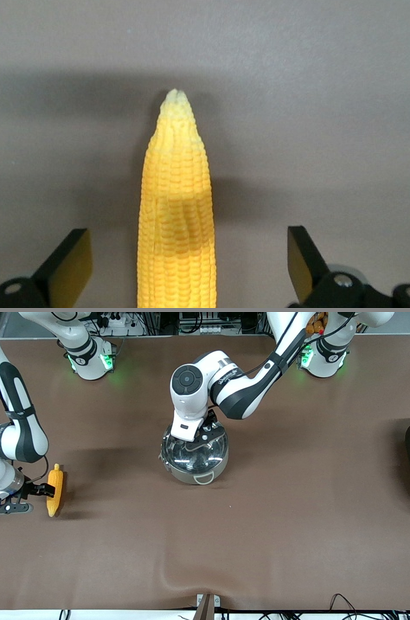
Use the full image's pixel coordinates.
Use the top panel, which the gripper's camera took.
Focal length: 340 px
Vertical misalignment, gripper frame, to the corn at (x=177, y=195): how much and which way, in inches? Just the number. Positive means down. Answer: -0.3
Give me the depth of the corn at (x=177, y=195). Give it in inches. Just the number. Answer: 7.4
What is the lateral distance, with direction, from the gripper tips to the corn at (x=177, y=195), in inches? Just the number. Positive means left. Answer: +0.4
